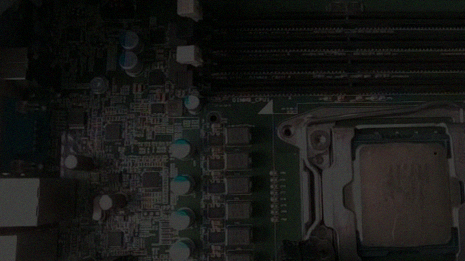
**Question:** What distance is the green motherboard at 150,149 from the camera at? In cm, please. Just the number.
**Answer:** 17.3

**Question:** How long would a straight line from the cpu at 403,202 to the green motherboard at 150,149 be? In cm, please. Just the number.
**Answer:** 11.0

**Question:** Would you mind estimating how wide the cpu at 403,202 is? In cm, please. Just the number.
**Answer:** 4.1

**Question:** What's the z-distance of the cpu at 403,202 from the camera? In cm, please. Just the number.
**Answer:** 16.5

